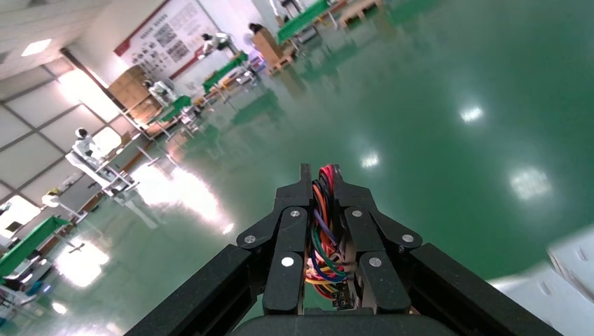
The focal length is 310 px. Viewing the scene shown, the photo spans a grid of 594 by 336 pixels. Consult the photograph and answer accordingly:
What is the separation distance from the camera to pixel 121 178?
621.3 cm

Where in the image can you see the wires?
(324, 224)

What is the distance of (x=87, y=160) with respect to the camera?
5730 millimetres

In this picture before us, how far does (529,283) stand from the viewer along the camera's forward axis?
9.51 inches

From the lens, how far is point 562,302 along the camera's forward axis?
0.723 ft

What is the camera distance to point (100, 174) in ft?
19.754

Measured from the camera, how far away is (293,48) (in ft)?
20.743
